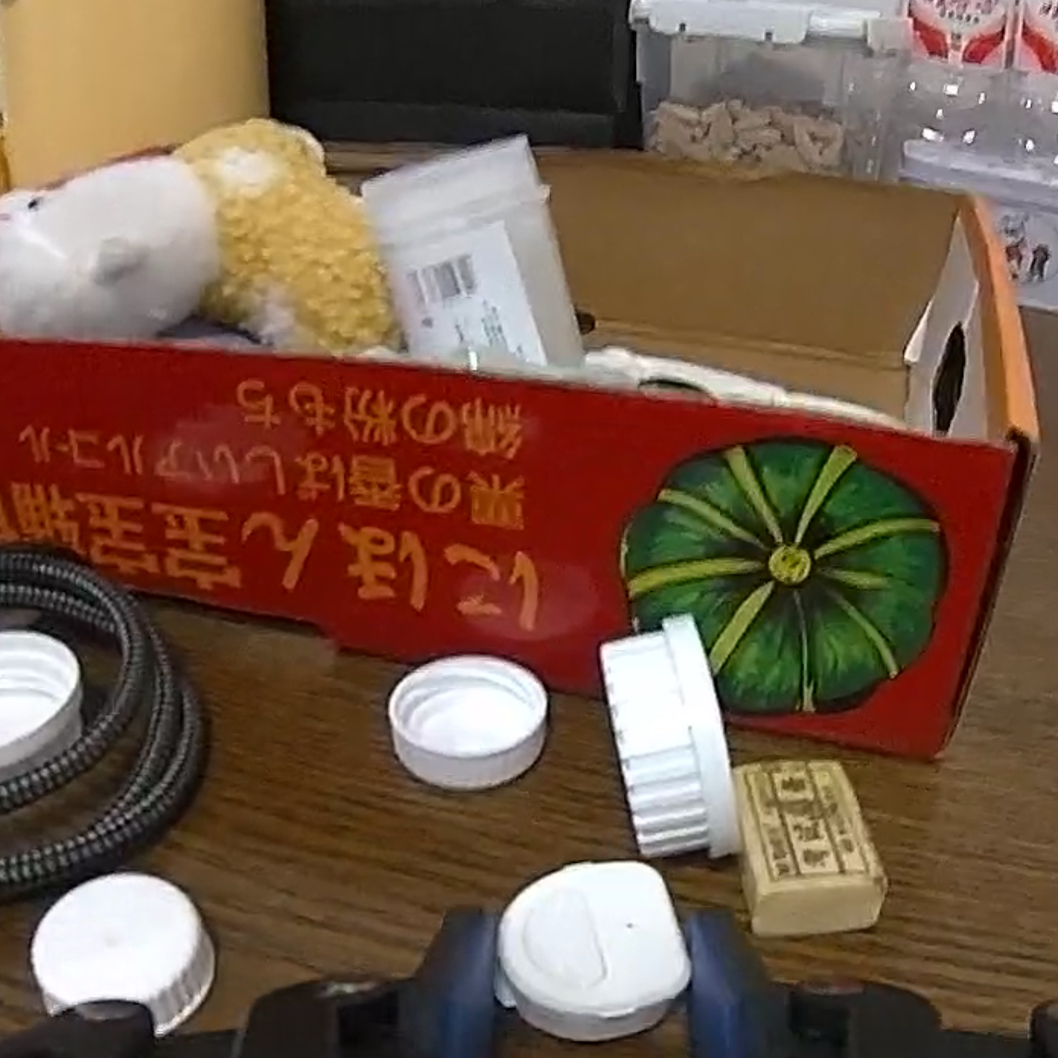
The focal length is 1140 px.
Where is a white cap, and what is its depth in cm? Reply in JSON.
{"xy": [594, 950], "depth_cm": 14.7}
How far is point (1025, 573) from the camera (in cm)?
28.3
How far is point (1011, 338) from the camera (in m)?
0.220
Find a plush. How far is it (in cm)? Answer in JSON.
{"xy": [180, 247], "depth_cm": 28.1}
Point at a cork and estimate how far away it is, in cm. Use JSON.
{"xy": [812, 844], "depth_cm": 18.3}
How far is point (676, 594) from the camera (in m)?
0.209
